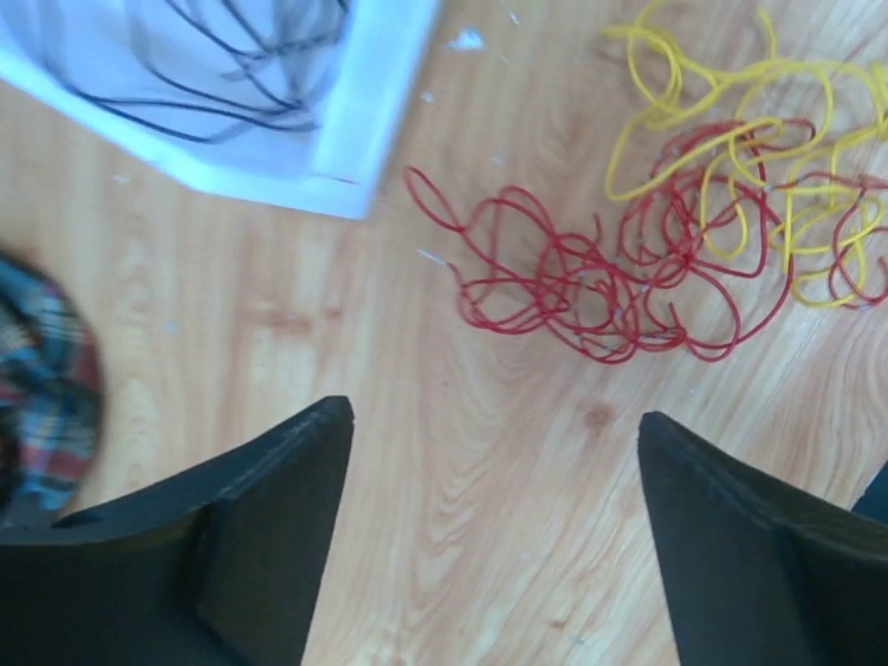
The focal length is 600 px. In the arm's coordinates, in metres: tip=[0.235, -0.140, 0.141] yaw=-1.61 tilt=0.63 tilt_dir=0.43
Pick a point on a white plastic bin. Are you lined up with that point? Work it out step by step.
White plastic bin: pixel (311, 172)
Where the gripper would land if lowered straight down: (589, 296)
Offset right in the image: about -0.102 m
Offset up in the image: about 0.051 m
Image right, in the arm's axes = (cos(yaw), sin(yaw)) = (cos(-1.61), sin(-1.61)) = (-0.039, -0.999)
Image up, in the arm's axes = (-sin(yaw), cos(yaw)) = (0.999, -0.039)
Move = offset right * image right + offset up * image up = -0.102 * (-0.039, -0.999) + 0.051 * (0.999, -0.039) = (0.055, 0.100) m
Target = tip + move = (0.235, -0.140) + (0.055, 0.100) = (0.290, -0.040) m
Distance to move = sqrt(0.055^2 + 0.100^2) = 0.114 m
Lined up (within 0.02 m)? 0.114 >= 0.02, so no
